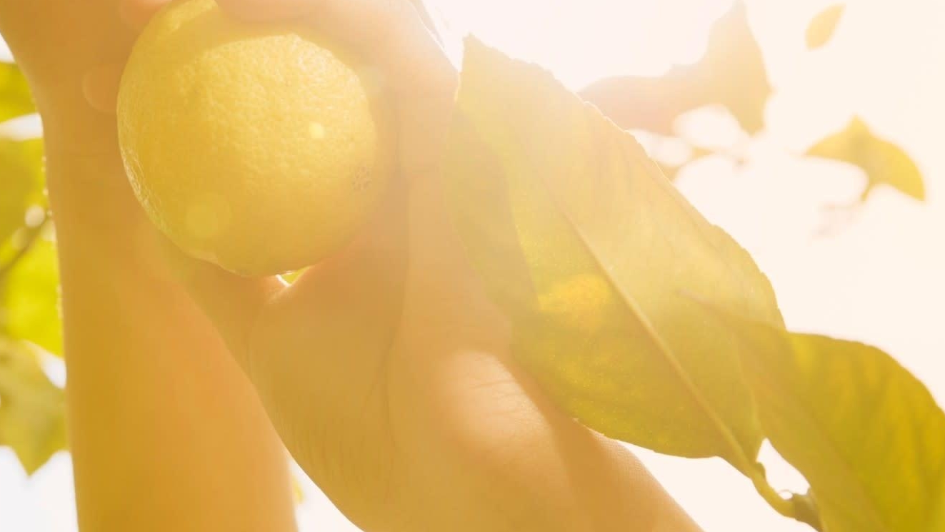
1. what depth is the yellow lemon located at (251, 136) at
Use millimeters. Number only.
441
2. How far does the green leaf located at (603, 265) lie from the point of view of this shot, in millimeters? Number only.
335
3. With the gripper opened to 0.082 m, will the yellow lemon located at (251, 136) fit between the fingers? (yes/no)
yes
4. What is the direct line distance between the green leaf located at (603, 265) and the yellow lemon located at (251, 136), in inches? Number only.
5.0
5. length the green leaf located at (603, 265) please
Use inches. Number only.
3.8
